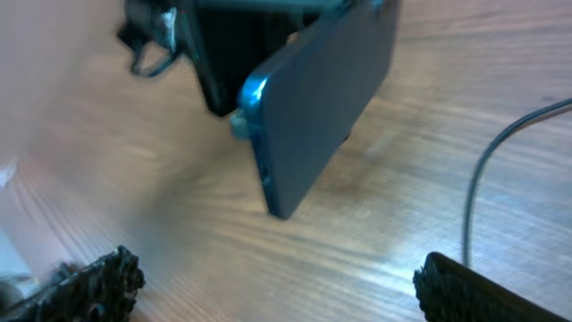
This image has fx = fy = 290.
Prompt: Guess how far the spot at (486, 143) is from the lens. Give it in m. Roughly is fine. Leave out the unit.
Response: 0.26

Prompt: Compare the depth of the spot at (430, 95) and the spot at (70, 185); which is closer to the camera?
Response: spot at (430, 95)

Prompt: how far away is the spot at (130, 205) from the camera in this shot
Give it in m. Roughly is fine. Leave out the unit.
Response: 0.45

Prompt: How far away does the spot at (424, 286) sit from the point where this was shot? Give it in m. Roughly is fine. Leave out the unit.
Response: 0.09

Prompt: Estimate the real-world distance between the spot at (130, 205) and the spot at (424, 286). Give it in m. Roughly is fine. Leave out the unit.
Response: 0.45

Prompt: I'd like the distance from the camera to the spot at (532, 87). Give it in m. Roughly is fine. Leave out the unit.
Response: 0.26

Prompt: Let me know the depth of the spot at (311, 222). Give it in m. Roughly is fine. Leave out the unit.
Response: 0.31

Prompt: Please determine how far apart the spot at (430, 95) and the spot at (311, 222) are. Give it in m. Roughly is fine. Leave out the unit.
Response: 0.18

